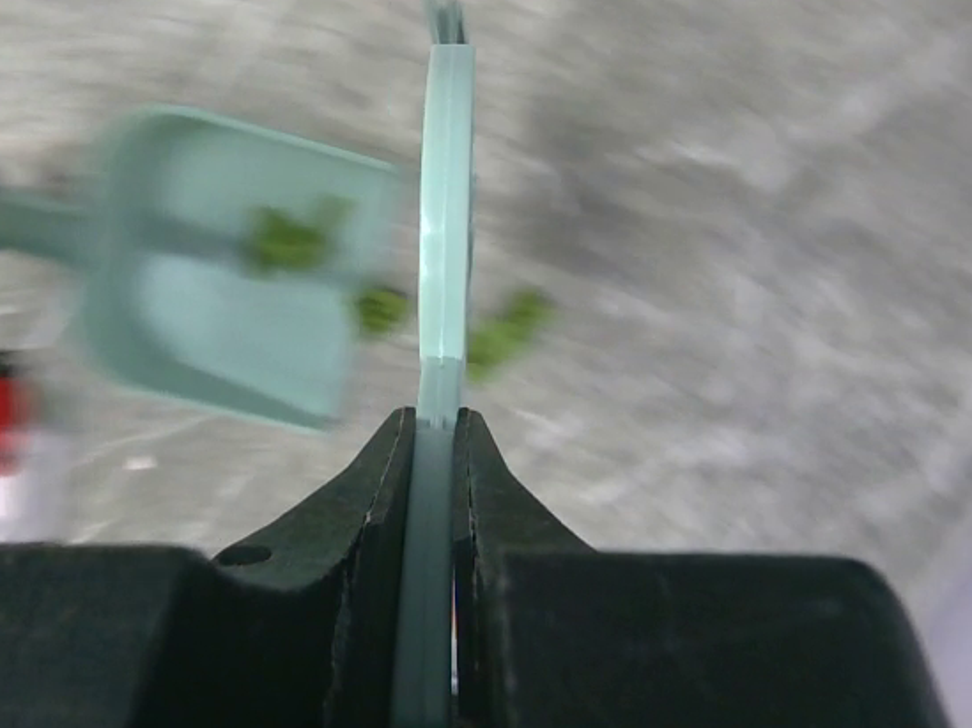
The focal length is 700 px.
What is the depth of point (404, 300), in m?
0.34
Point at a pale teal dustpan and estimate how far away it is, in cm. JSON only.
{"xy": [177, 319], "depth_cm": 34.8}
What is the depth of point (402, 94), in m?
0.30
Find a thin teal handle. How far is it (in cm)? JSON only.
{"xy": [6, 218], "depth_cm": 33.3}
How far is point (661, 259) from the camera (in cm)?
32.3
